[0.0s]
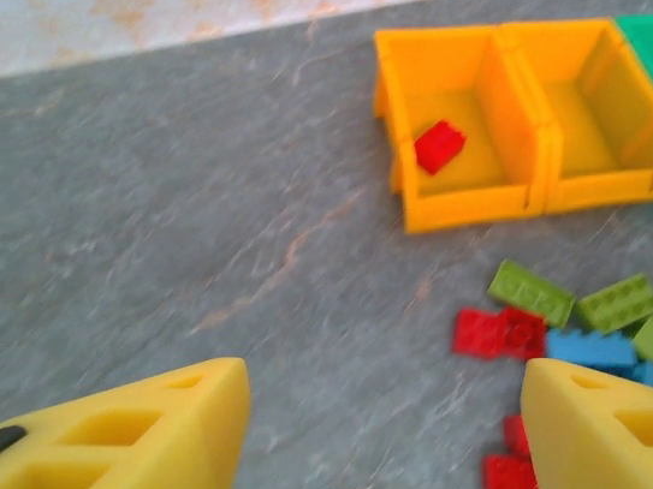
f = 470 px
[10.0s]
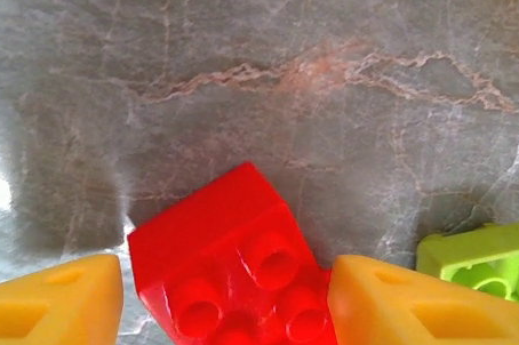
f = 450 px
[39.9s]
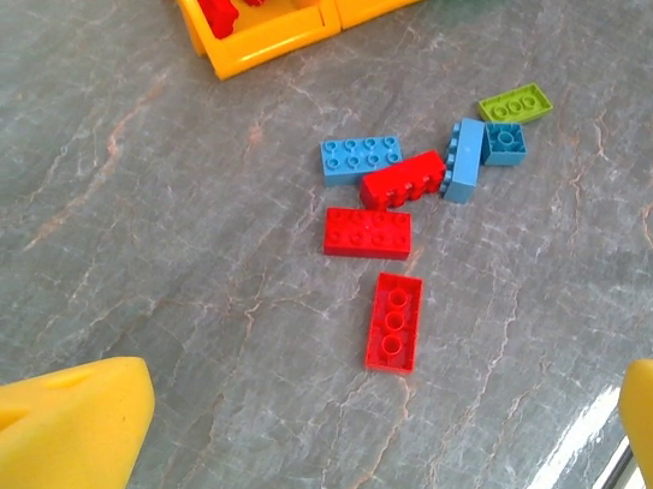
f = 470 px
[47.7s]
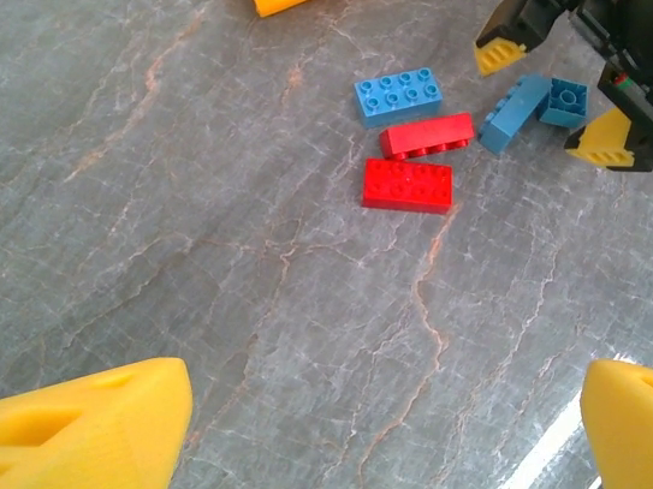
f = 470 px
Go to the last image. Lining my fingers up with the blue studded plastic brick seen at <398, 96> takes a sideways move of 0.9 centimetres right.
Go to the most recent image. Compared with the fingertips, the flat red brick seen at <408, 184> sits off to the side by 1.6 centimetres right.
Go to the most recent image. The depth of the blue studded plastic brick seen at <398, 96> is 36.3 centimetres.
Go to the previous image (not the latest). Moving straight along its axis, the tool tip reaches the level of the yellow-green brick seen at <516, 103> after 36.3 centimetres.
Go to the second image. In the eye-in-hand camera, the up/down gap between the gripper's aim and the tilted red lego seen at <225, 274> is 0.7 centimetres up.
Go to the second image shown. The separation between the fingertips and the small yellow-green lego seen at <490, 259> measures 6.4 centimetres.
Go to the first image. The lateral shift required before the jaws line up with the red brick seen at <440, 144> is 5.0 centimetres right.
